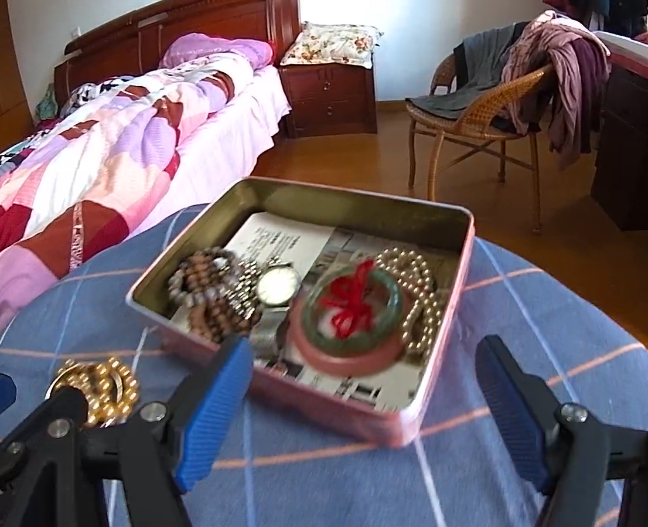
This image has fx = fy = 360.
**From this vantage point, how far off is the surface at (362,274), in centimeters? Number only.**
22

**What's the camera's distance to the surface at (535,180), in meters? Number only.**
1.05

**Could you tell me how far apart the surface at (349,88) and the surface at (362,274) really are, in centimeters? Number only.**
189

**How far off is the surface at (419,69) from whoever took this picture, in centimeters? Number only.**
205

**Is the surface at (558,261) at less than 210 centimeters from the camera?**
Yes.

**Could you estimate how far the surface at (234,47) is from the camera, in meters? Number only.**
1.62

